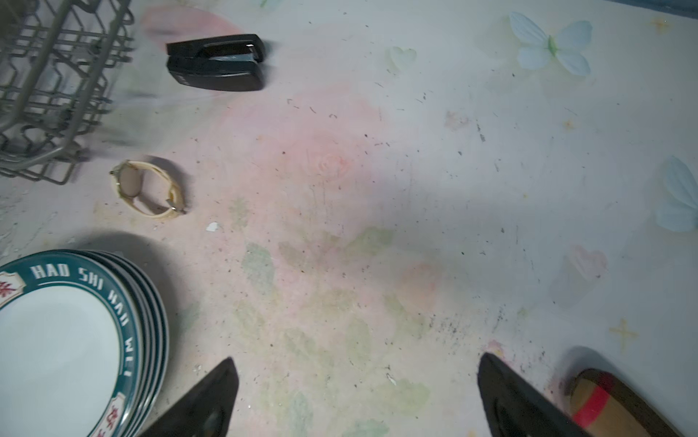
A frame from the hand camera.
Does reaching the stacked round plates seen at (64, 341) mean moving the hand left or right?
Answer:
left
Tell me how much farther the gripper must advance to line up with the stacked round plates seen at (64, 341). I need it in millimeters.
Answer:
95
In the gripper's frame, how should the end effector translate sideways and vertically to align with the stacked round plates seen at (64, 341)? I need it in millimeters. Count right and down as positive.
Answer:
(-270, 103)
